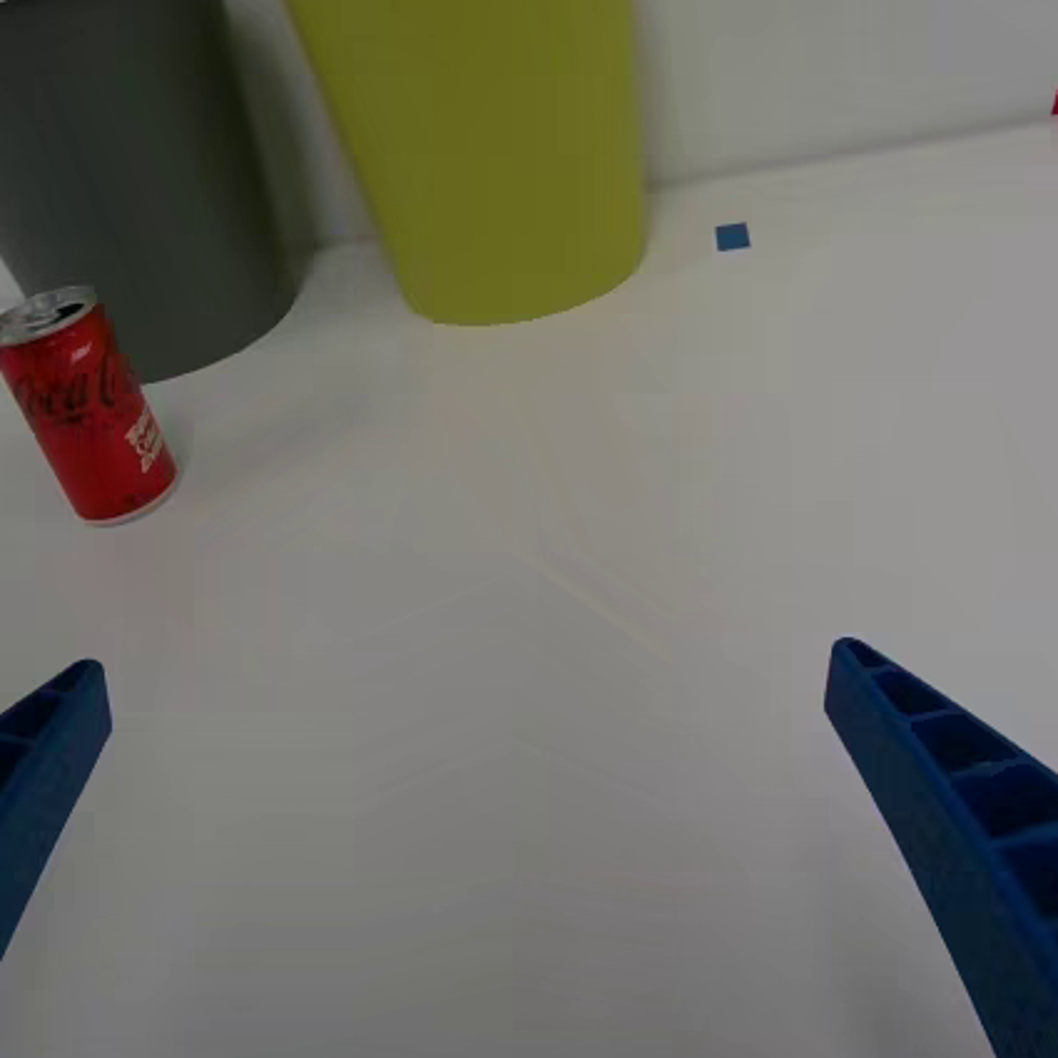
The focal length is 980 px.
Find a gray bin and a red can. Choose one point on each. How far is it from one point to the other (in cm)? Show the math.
Gray bin: pixel (100, 160), depth ≈ 52.6 cm
Red can: pixel (83, 404), depth ≈ 43.6 cm
Offset across the image ≈ 13.4 cm
Depth offset = 52.6 - 43.6 = 9.0 cm
Total distance = sqrt(offset across the image^2 + depth offset^2) = sqrt(13.4^2 + 9.0^2) = 16.1 cm
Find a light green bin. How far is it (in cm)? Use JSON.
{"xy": [476, 80], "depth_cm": 47.9}
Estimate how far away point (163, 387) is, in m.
0.592
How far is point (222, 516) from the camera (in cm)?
45.5
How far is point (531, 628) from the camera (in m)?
0.350
